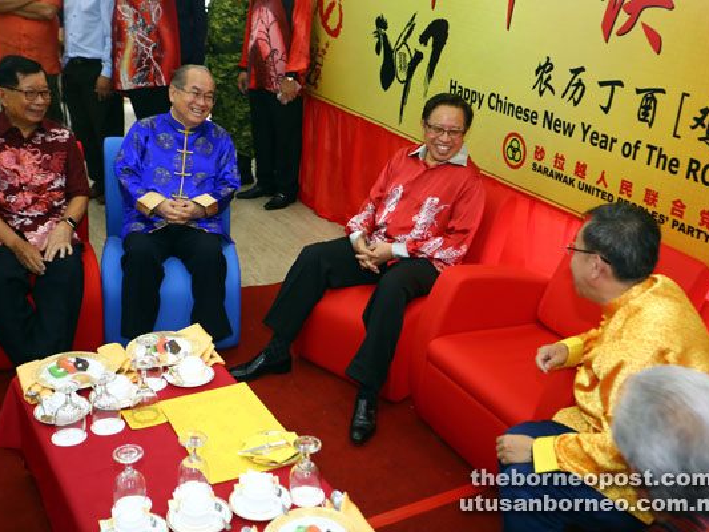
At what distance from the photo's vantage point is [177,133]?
2.96m

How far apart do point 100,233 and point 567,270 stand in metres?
2.84

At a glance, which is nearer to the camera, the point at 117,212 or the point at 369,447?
the point at 369,447

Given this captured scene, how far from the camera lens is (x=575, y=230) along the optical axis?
2779mm

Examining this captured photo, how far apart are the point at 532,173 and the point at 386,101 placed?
1.27 meters

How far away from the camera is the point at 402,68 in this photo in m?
3.74

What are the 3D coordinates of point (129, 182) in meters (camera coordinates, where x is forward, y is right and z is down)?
(2.84, -0.93, -0.34)

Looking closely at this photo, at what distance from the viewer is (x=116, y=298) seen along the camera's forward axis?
275cm

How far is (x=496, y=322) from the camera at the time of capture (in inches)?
99.6

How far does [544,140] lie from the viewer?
286cm

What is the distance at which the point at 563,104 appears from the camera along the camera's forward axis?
2743 mm

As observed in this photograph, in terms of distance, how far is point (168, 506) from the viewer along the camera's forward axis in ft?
5.06

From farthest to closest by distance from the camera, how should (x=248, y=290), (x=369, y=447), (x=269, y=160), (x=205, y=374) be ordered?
(x=269, y=160) > (x=248, y=290) > (x=369, y=447) > (x=205, y=374)

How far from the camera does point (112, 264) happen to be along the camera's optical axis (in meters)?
2.79

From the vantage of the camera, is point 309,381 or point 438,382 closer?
point 438,382

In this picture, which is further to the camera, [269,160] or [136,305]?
[269,160]

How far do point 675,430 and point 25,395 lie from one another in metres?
1.63

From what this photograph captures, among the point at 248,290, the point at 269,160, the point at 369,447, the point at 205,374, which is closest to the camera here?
the point at 205,374

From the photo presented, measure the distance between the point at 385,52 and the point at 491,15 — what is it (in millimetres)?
952

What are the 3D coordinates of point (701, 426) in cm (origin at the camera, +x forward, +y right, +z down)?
(105, 53, 25)

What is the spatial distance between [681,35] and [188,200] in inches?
77.7

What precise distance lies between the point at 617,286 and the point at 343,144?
9.72 ft

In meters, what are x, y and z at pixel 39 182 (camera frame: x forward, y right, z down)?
(2.73, -1.25, -0.33)
